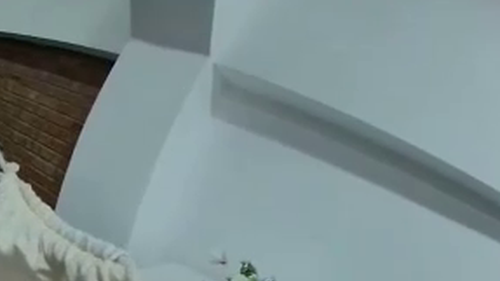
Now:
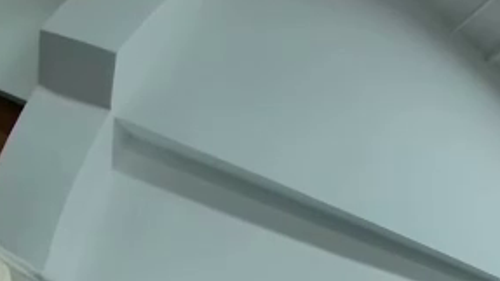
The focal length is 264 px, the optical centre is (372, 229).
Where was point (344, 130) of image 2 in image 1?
[448, 79]
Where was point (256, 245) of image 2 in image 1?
[354, 194]
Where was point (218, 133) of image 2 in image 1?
[320, 78]
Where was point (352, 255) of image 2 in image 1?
[449, 213]
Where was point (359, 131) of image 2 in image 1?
[464, 82]
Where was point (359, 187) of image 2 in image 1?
[464, 140]
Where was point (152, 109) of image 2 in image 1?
[252, 55]
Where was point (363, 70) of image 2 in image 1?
[465, 20]
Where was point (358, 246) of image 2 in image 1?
[455, 205]
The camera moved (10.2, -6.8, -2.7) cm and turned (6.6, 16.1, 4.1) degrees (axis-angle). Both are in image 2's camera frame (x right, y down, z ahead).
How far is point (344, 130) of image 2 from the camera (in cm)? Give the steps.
Match in image 1: (448, 79)
Lens distortion: too large to triangulate
Depth by eye ≈ 110.1 cm
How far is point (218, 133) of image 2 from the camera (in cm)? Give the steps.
Match in image 1: (320, 78)
Lens distortion: too large to triangulate
Depth by eye ≈ 85.7 cm
